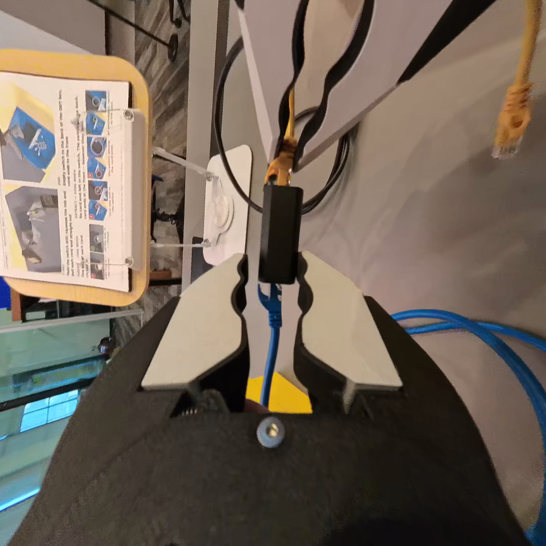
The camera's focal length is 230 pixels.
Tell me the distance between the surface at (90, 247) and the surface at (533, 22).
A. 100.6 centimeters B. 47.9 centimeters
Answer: B. 47.9 centimeters
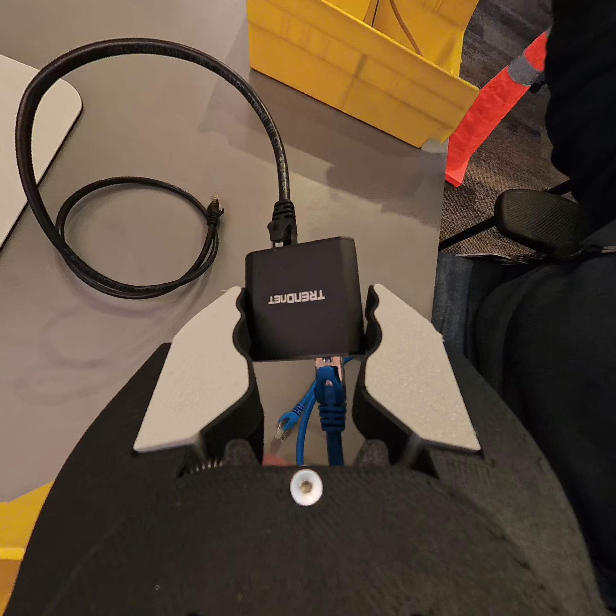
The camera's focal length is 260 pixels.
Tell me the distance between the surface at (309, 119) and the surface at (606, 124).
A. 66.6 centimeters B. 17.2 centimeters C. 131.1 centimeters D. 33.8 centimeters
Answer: D. 33.8 centimeters
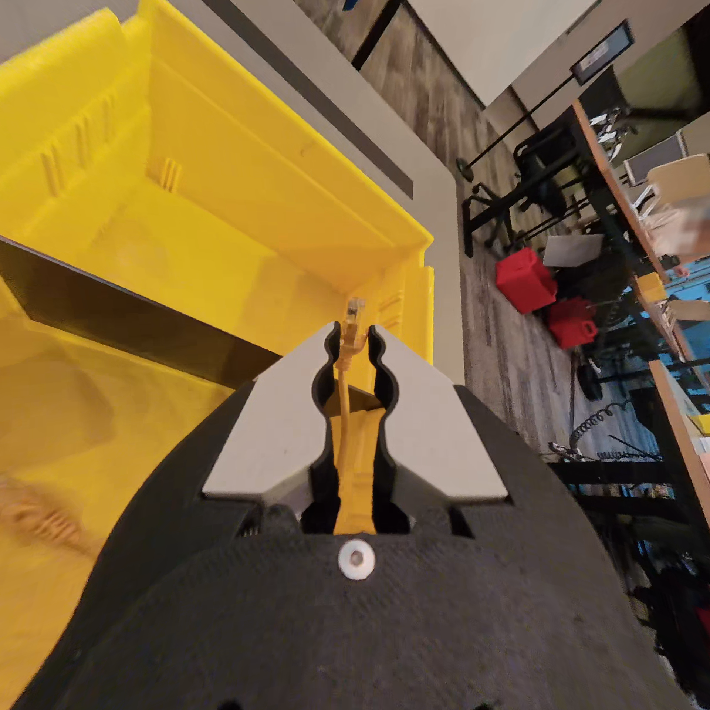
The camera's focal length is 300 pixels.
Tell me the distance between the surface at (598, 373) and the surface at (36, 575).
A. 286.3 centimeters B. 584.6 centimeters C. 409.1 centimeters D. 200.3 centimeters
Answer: C. 409.1 centimeters
